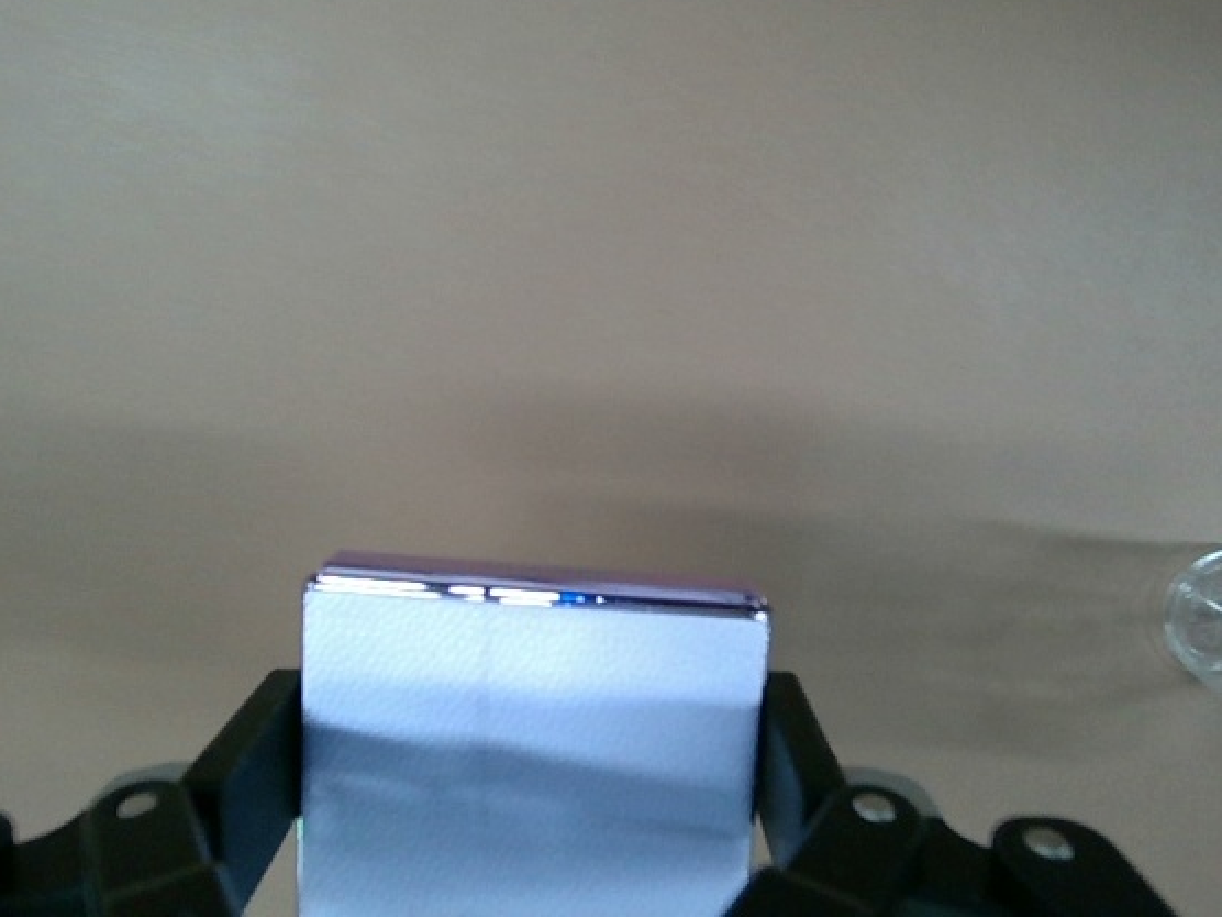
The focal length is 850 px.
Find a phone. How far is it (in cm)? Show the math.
Pixel: (530, 739)
Endpoints: (303, 733), (754, 742)
Size in the image = √((754 - 303)² + (742 - 733)²) = 451 px
Real size ≈ 7.3 cm
Depth = focal length × real size / size in the image = 850 × 7.3 / 451 = 13.8 cm
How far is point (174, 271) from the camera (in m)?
0.32
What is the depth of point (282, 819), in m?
0.14
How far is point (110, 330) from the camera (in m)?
0.32
